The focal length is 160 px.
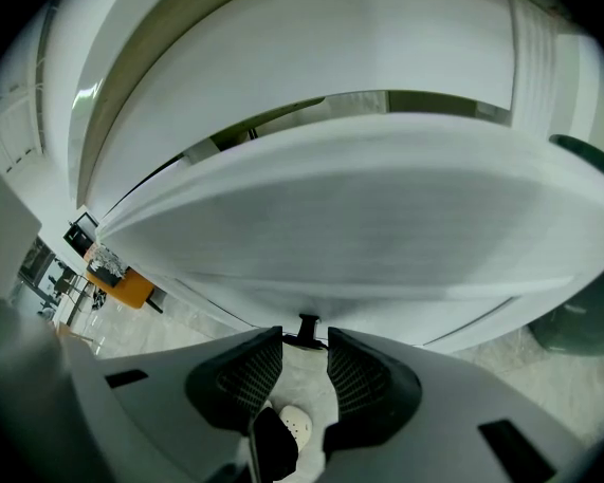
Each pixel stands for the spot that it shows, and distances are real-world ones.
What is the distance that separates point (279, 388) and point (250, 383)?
1.946ft

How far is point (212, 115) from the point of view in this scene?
0.10m

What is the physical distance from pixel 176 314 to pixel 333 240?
3.810ft

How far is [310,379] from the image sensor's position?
448mm

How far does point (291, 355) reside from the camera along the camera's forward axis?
0.52 metres

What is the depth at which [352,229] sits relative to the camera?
0.06m

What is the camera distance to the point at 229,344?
69mm

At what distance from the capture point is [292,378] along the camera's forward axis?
18.05 inches

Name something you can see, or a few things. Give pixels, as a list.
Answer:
- thin black handle [309, 330]

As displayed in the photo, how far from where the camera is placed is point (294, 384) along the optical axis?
44.6cm

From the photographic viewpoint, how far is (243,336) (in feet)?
0.27

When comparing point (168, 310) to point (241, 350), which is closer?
point (241, 350)

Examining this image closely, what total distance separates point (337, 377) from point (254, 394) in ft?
0.17

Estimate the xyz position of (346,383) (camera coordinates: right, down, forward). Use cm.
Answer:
(2.5, 8.1, 7.0)

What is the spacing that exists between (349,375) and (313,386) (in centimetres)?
56.4

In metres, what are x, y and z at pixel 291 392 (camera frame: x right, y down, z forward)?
(-0.042, 0.533, 0.428)

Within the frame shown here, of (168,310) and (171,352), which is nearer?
(171,352)
